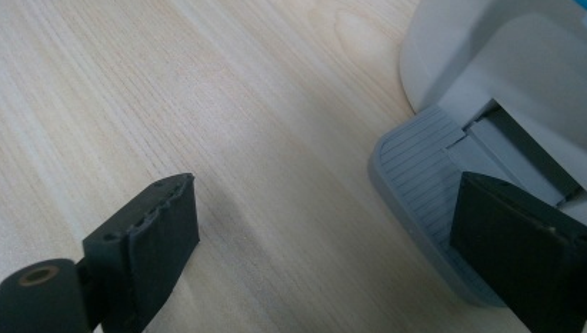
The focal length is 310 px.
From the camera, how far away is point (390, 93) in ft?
0.470

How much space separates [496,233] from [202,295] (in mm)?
85

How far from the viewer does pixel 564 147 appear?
3.59 inches

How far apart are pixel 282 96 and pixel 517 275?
102 mm

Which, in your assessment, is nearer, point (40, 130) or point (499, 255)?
point (499, 255)

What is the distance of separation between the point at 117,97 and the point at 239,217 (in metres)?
0.071

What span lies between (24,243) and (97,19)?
0.335 feet

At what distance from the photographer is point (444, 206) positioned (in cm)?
10.8

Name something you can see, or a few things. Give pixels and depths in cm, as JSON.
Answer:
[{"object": "grey ribbed pedal", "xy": [429, 187], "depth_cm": 11.0}]

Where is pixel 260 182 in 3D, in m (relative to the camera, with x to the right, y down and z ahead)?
(-0.012, 0.006, 0.117)

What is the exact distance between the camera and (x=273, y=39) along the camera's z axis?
0.490 ft

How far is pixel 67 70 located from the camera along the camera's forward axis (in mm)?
128

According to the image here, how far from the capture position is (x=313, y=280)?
10.4 centimetres

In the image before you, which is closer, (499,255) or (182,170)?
(499,255)

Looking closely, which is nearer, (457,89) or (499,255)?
(499,255)

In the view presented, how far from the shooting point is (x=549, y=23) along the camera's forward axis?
80mm

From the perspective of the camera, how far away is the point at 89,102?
12.3cm

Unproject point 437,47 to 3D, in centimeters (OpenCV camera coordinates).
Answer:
(5.3, -4.3, 11.3)
